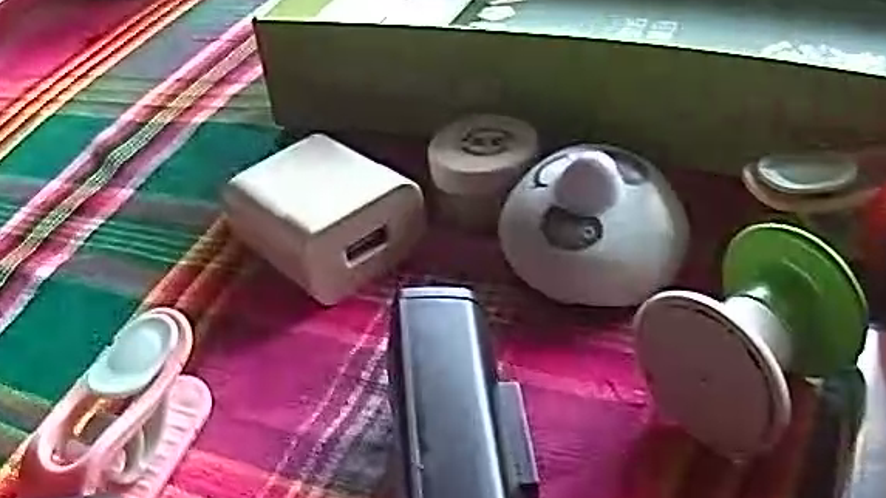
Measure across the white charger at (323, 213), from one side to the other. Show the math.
Actual span ≈ 3.4 cm
Edge pixels: (277, 270), (369, 157)
Span in the image = √((369 - 277)² + (270 - 157)²) = 146 px
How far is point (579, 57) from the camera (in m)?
0.224
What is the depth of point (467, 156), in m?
0.220
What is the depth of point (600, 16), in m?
0.308
